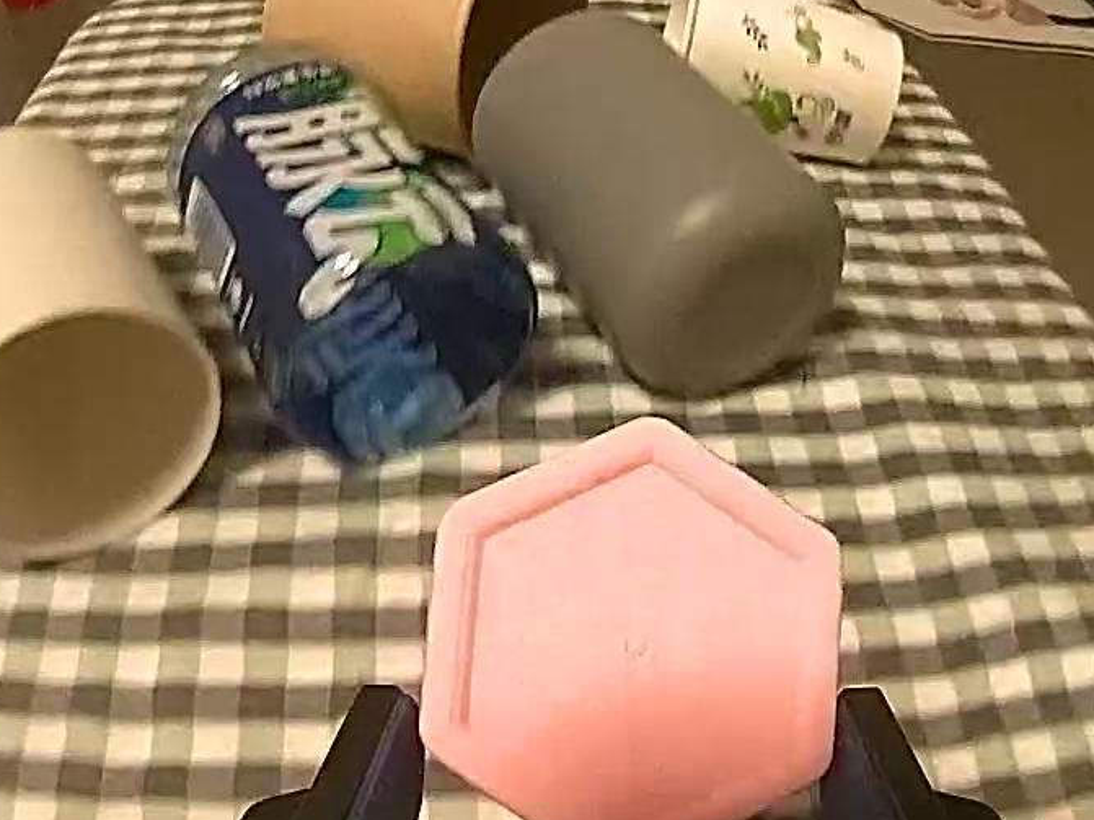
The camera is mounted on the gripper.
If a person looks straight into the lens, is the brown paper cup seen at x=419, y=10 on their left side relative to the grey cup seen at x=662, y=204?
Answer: no
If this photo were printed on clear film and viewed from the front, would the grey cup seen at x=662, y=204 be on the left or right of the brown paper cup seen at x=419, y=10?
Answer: right
